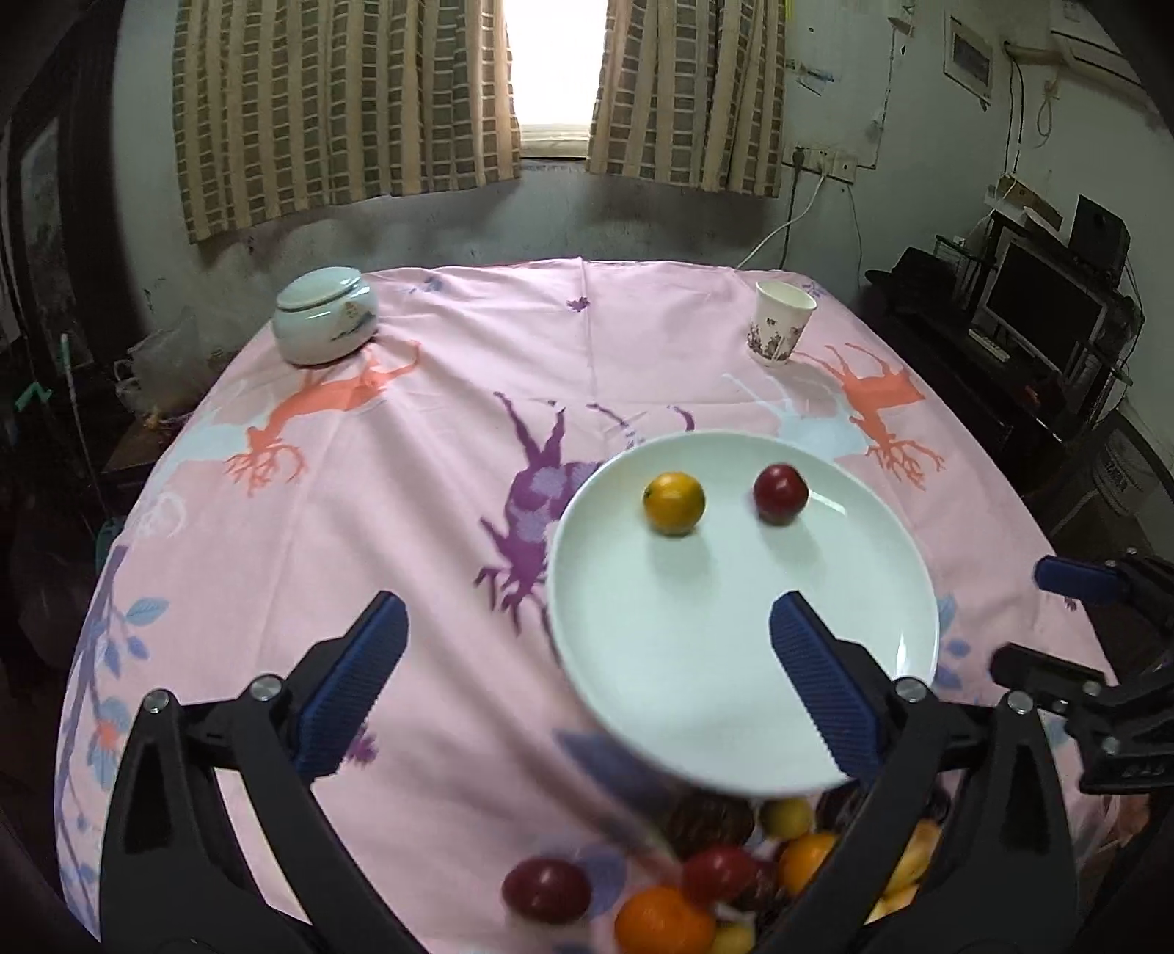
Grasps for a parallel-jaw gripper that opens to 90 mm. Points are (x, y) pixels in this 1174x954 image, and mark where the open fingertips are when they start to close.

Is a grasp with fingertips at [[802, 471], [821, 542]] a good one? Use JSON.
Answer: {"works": false, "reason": "slips"}

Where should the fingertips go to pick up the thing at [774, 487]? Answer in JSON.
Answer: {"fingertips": [[739, 483], [812, 522]]}

